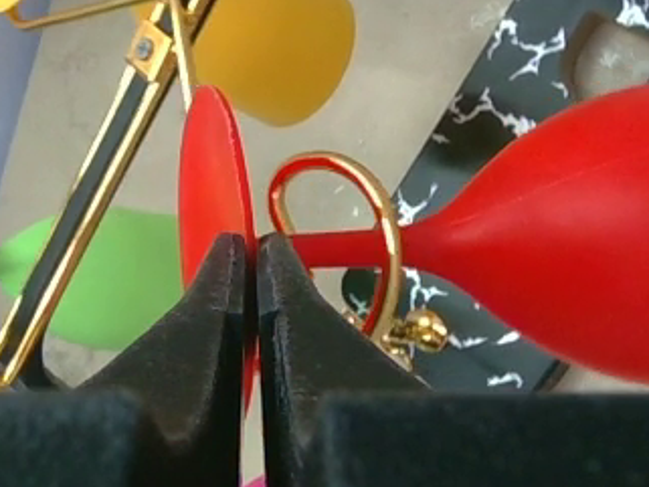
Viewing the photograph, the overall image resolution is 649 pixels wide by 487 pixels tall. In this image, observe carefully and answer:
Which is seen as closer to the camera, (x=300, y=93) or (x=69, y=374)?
(x=300, y=93)

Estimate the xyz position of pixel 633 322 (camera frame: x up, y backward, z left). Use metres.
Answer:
(-0.017, -0.183, -0.068)

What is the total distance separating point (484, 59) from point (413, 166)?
0.076 metres

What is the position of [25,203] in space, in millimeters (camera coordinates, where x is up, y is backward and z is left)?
(42, -810, 314)

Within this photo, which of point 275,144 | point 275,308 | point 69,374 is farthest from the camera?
point 69,374

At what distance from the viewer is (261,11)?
361 millimetres

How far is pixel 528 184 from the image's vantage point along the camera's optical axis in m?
0.186

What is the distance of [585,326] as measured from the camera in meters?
0.187

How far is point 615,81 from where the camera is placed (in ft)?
1.412

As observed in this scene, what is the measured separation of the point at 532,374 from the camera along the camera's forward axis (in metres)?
0.432

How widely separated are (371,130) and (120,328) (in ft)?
0.712

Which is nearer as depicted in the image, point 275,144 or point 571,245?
point 571,245

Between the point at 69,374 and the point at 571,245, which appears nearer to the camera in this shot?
the point at 571,245

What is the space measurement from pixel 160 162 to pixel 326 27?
1.061 ft

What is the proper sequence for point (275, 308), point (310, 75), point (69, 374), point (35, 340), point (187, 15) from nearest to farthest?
point (275, 308) → point (187, 15) → point (35, 340) → point (310, 75) → point (69, 374)

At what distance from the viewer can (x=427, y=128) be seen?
0.510m

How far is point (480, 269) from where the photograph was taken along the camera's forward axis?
0.187m

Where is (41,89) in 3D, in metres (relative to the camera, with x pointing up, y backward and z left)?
(0.164, -0.817, 0.303)

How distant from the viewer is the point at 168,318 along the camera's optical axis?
10.1cm

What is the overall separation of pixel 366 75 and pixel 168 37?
12.82 inches

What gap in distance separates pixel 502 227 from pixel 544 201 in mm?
11

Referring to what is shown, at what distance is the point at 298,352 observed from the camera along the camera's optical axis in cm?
9.0

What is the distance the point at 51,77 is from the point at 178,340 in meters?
0.787
